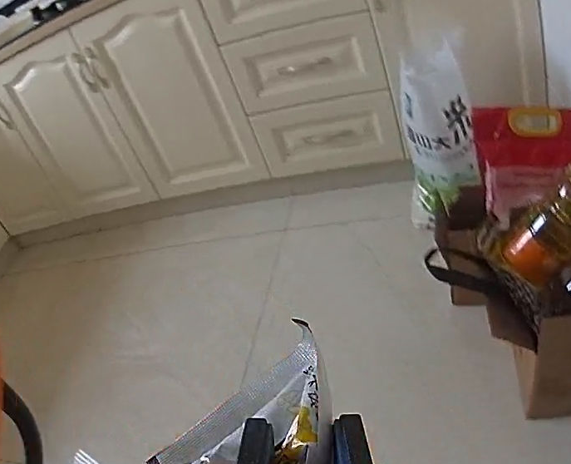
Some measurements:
**Question:** How far do you reckon point column 463, row 241 is from point column 389, row 19, in meters?
**Answer:** Approximately 0.63 m

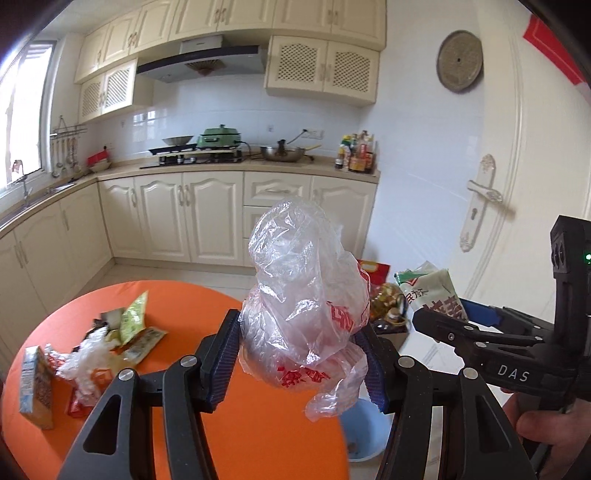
**Question:** How far do you reckon point column 193, row 181 is from point column 207, row 152, in meters?
**Answer:** Approximately 0.22 m

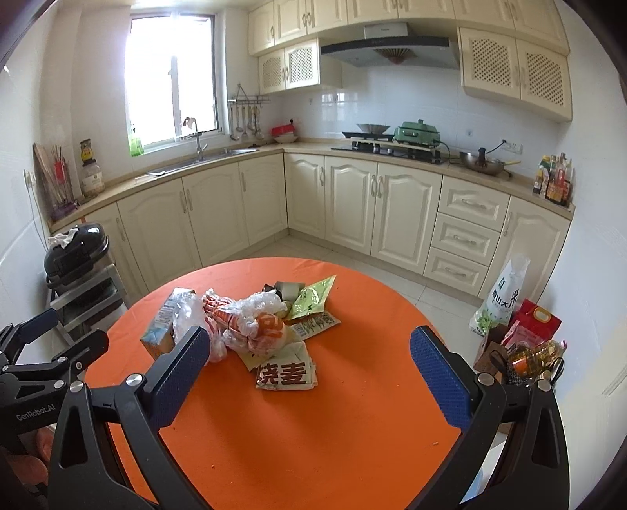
**Question:** How far do you reckon point column 418, row 185 is from point column 421, row 286, in meters?
**Answer:** Approximately 0.68 m

